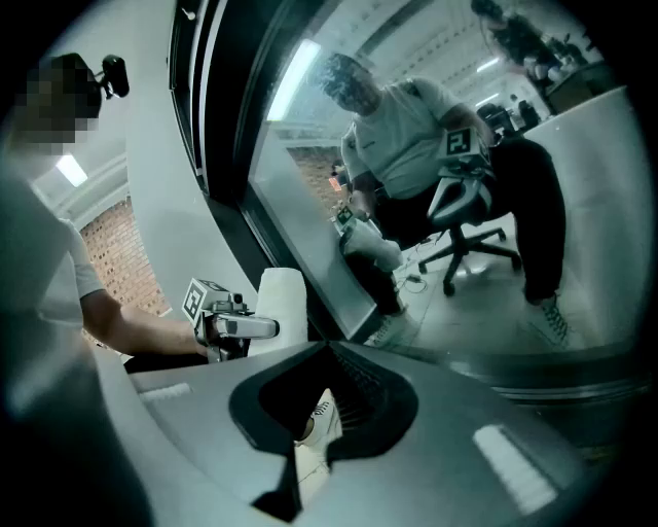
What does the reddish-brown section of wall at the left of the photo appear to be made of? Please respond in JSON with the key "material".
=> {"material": "brick"}
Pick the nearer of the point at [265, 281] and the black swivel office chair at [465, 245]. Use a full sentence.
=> Comparing the point at [265, 281] with the black swivel office chair at [465, 245], the nearer to the camera is the point at [265, 281].
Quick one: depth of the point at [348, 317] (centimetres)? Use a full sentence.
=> The camera is separated from the point at [348, 317] by 70.5 centimeters.
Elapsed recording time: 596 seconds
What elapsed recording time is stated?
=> 596 seconds
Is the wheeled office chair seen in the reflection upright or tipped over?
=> The office chair is upright.
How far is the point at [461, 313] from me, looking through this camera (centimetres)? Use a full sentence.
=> The camera is separated from the point at [461, 313] by 53.6 centimeters.
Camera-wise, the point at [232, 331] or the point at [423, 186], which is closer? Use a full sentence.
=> When the point at [232, 331] and the point at [423, 186] are compared by distance to the camera, the closer is the point at [232, 331].
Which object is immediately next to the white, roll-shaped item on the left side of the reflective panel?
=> A gripper bearing a black-and-white square marker
